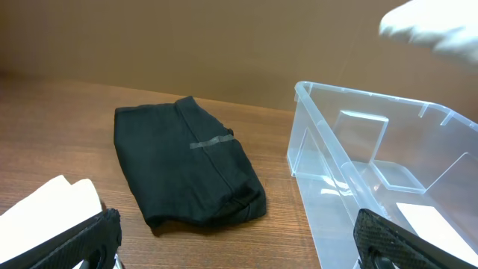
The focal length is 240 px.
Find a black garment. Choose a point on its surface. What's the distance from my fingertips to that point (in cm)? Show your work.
Where the fingertips would meet: pixel (237, 220), depth: about 9.5 cm
Black garment: pixel (195, 184), depth: about 29.7 cm
Forward = object depth - fingertip depth = 29.7 - 9.5 = 20.2 cm
Right of the fingertips: about -5.4 cm
Down from the fingertips: about 2.6 cm
Distance = sqrt(forward^2 + right^2 + down^2) = sqrt(20.2^2 + (-5.4)^2 + 2.6^2) = 21.1 cm
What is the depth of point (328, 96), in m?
0.407
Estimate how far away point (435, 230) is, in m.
0.339
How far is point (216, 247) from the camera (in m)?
0.270
